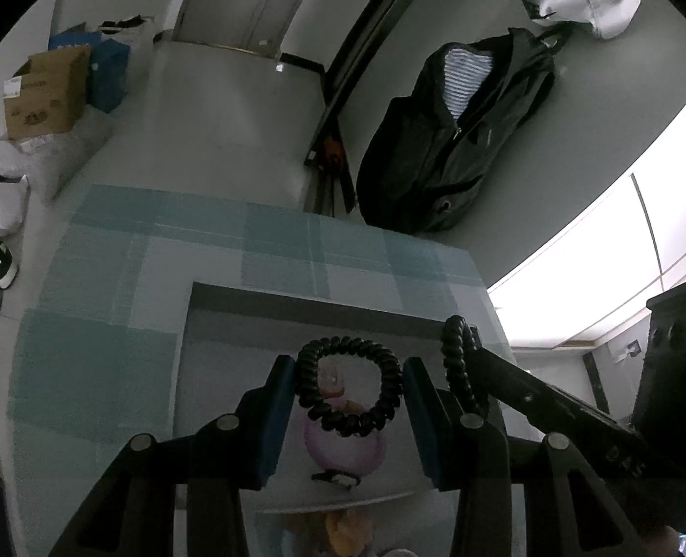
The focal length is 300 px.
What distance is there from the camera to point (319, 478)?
138 millimetres

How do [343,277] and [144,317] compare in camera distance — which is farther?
[343,277]

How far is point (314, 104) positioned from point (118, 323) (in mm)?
1672

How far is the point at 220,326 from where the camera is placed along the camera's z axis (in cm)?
15.1

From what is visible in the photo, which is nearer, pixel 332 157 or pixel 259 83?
pixel 332 157

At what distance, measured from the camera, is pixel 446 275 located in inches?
12.41

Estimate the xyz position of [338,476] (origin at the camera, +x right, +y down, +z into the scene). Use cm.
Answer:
(-0.3, 10.3, 13.3)

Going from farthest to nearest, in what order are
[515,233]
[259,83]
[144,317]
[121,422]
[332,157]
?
[259,83] > [332,157] > [515,233] > [144,317] > [121,422]

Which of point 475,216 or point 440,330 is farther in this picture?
point 475,216

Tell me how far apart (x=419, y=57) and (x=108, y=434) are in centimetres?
98.0

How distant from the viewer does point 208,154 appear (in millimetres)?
874

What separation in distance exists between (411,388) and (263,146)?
1.124 m

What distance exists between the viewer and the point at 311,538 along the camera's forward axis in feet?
0.376

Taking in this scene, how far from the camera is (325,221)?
0.280 m

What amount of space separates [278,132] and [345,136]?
0.940ft

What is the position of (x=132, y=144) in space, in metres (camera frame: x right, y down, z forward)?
(-0.693, -0.449, 0.742)

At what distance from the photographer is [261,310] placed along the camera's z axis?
0.144m

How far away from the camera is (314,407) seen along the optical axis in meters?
0.108

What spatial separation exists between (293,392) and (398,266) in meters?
0.202

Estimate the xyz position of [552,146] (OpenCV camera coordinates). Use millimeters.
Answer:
(325, -212, 354)

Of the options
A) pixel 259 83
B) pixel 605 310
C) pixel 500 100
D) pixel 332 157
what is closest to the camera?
pixel 500 100

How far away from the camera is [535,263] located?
40.8 cm

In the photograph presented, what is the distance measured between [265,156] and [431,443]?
42.91 inches
